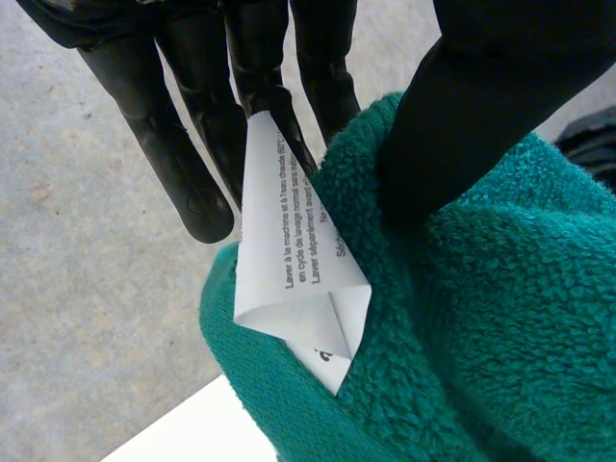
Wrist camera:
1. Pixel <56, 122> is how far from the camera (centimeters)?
57.1 cm or so.
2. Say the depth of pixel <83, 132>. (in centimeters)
Roughly 58.7 cm.
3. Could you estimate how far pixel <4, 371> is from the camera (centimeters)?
55.0 cm or so.
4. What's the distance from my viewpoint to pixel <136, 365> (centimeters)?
Close to 62.4 cm.
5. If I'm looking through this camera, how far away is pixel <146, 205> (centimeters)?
That's 62.7 cm.
